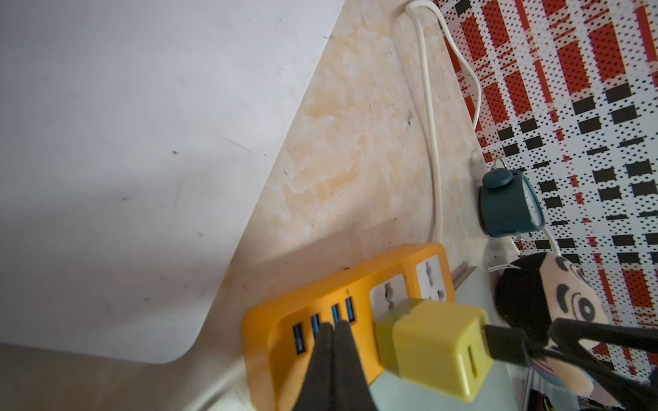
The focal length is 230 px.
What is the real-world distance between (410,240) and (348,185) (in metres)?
0.087

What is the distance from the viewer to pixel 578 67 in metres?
0.343

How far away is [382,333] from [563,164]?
472mm

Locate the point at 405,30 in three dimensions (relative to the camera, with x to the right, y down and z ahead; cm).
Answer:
(9.2, -20.2, 28.8)

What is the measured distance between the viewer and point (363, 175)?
0.622 feet

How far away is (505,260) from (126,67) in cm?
47.7

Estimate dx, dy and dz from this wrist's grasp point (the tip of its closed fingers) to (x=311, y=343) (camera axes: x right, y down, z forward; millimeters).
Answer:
(-9, 8, 7)

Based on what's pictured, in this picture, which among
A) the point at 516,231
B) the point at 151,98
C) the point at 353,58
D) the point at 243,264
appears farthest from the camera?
the point at 516,231

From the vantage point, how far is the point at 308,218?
0.148 m

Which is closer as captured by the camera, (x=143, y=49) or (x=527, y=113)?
(x=143, y=49)

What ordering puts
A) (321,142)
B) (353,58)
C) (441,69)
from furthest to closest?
(441,69) → (353,58) → (321,142)

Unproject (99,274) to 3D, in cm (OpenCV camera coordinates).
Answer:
(-7.7, 2.2, 7.6)

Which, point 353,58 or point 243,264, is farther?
point 353,58

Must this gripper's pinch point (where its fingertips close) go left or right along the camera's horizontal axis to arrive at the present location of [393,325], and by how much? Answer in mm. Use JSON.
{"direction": "right", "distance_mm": 32}

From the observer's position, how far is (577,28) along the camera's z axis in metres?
0.331

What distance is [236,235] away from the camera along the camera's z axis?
0.345 ft

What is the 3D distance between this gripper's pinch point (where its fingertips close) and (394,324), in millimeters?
42

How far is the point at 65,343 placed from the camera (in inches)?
2.74

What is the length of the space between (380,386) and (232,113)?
0.171 m

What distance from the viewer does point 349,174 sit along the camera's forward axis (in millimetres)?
179

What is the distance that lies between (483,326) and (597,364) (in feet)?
0.395

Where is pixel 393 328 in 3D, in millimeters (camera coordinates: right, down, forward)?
(32, 61, 119)

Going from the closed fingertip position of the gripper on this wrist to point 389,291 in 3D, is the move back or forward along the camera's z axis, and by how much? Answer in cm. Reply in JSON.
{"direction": "forward", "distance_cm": 4.5}

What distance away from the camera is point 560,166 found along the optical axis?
1.297 ft

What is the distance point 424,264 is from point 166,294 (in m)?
0.156

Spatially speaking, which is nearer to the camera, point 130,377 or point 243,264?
point 130,377

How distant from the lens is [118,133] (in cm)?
8.4
